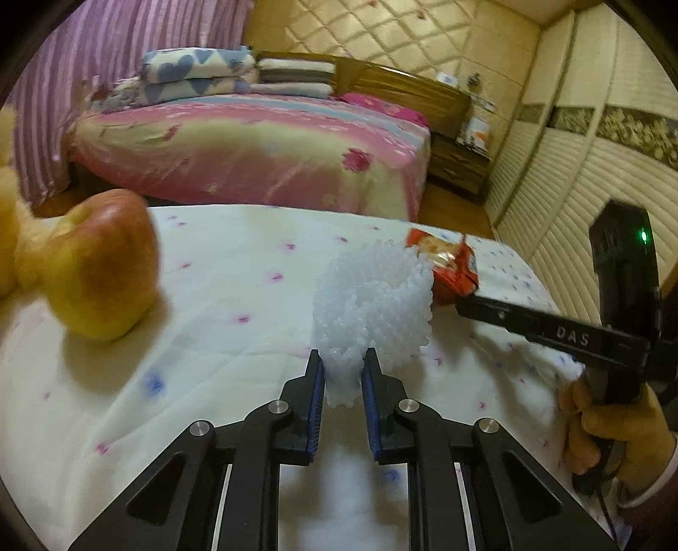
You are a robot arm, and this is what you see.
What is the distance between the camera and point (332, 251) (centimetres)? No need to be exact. 20 cm
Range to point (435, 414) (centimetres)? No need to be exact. 7 cm
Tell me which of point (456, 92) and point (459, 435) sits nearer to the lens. Point (459, 435)
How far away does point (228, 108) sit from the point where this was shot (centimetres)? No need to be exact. 61 cm
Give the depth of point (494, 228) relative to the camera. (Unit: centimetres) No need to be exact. 172 cm
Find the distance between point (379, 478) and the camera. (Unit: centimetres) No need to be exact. 9 cm
